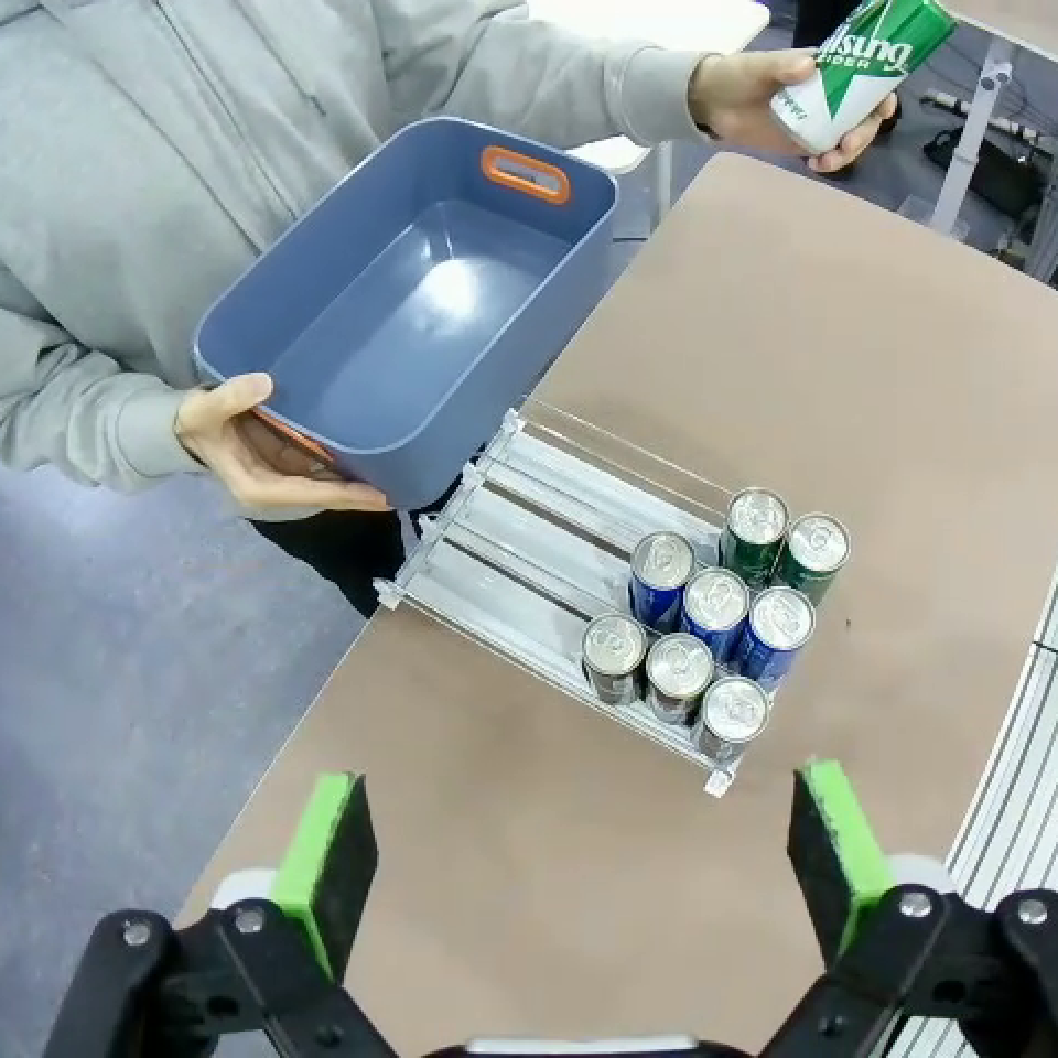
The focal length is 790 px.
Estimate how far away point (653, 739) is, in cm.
70.2
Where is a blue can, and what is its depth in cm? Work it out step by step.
Position in the image: (783, 616)
Edge pixels: (748, 623), (799, 648)
Apparent size = sqrt((799 - 748)**2 + (648 - 623)**2) = 57 px
True size ~ 4.5 cm
Distance = focal length * true size / apparent size = 790 * 4.5 / 57 = 62.4 cm
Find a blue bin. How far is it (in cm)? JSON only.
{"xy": [419, 298], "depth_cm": 63.5}
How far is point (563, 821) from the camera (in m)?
0.677
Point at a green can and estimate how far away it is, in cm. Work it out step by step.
Position in the image: (752, 534)
Edge pixels: (723, 529), (781, 544)
Apparent size = sqrt((781 - 723)**2 + (544 - 529)**2) = 60 px
True size ~ 4.8 cm
Distance = focal length * true size / apparent size = 790 * 4.8 / 60 = 63.2 cm
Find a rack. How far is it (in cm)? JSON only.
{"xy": [523, 556], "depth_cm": 77.8}
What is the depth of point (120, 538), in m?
1.838
